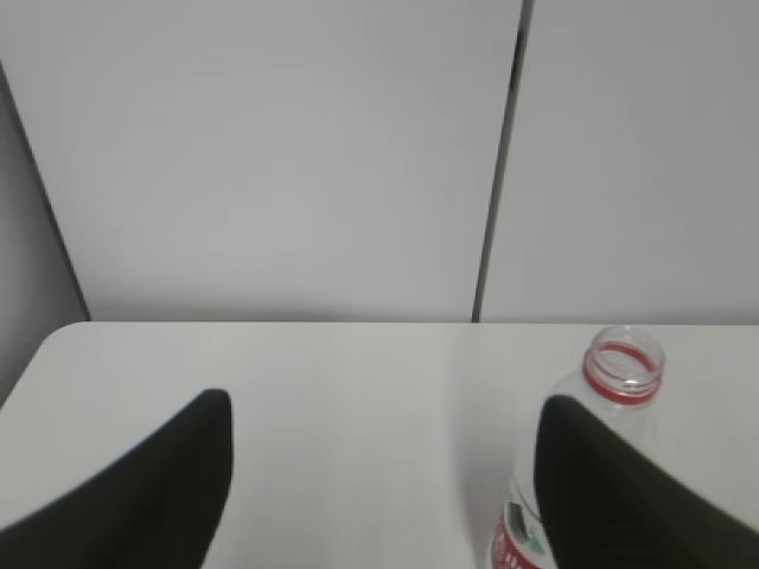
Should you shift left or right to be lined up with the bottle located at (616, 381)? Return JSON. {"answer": "right"}
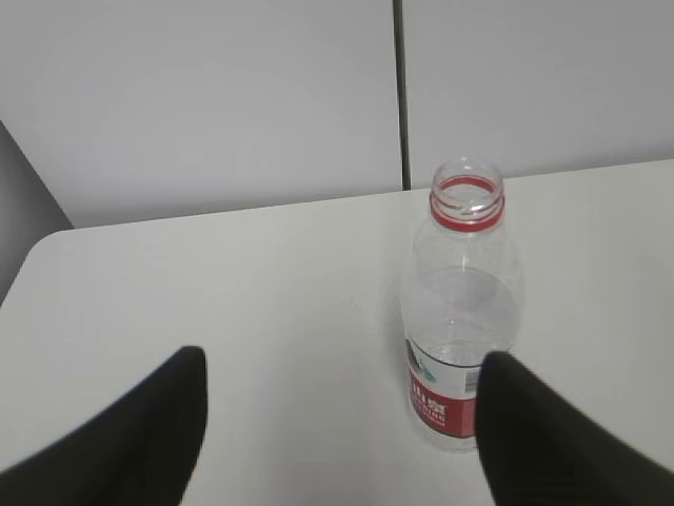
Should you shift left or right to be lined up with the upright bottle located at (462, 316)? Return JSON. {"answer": "right"}
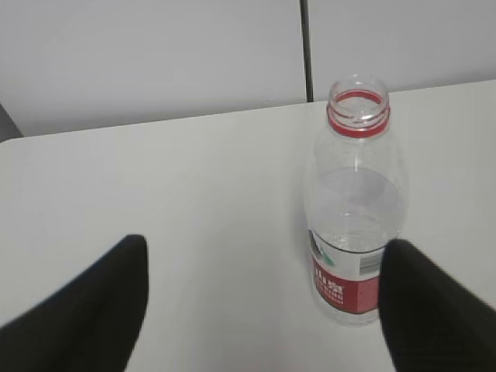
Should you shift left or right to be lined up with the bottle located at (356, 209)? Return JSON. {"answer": "right"}
